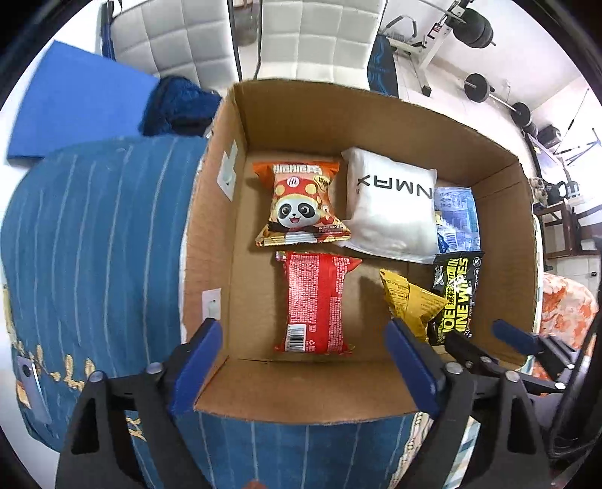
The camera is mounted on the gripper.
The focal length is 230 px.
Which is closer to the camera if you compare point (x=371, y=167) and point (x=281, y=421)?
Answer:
point (x=281, y=421)
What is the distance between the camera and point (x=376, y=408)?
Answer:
around 0.140 m
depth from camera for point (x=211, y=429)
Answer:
around 0.219 m
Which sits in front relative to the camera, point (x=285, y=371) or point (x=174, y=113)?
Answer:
point (x=285, y=371)
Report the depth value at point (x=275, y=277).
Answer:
around 0.242 m
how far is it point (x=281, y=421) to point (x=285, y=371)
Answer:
around 0.087 m
